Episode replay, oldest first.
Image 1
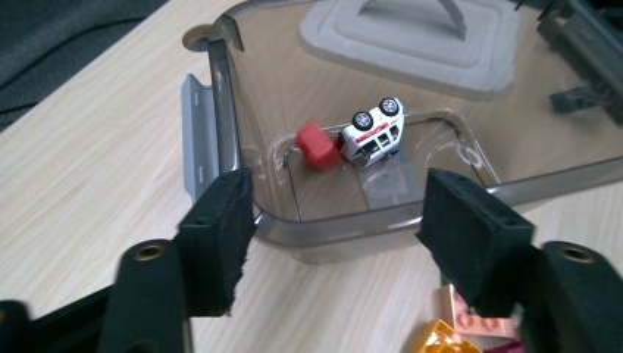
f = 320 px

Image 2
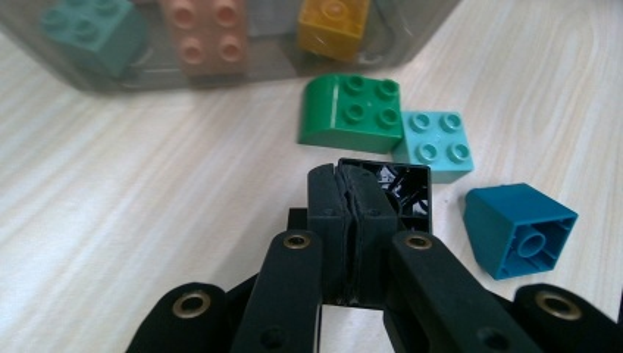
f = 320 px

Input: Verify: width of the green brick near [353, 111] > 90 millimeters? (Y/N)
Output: N
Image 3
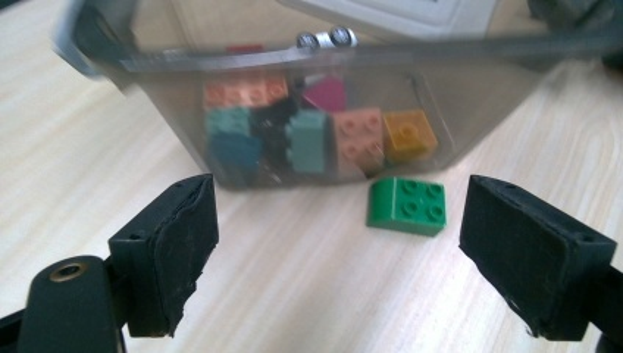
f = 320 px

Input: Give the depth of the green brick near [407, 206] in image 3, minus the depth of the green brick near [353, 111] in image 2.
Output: 56 millimeters
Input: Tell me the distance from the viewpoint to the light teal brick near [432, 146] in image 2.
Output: 147 millimeters
